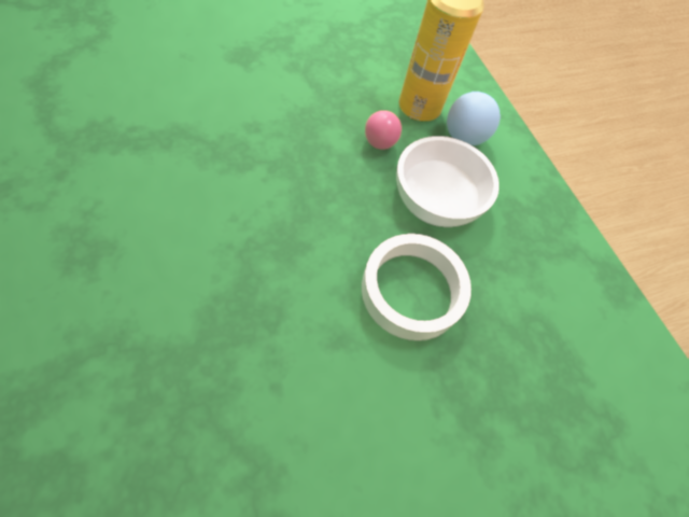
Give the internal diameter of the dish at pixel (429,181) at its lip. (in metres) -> 0.09
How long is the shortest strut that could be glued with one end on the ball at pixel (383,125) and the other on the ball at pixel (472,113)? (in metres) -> 0.06
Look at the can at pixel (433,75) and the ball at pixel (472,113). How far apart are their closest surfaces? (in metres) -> 0.01
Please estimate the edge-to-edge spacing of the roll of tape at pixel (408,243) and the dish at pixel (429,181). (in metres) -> 0.02
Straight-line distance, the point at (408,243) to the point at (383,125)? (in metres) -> 0.14
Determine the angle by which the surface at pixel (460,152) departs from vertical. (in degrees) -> 10
